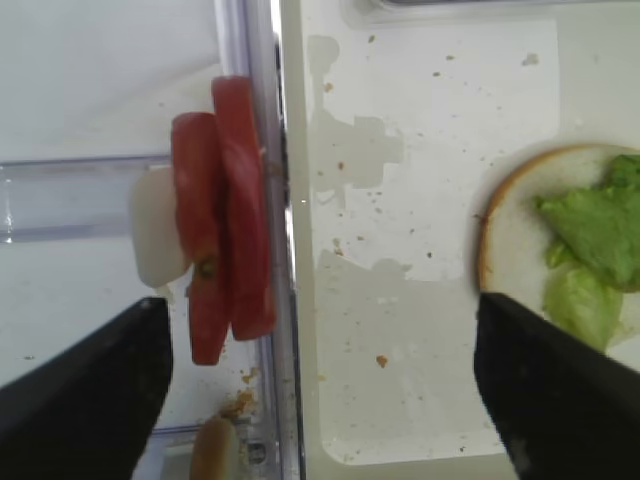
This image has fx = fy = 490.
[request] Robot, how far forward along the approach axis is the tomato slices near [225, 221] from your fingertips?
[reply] about 4.6cm
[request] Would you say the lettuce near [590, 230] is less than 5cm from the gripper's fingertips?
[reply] no
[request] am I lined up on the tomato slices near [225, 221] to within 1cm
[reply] no
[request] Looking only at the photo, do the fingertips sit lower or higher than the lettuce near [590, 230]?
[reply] lower
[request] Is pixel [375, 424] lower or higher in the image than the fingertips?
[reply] lower
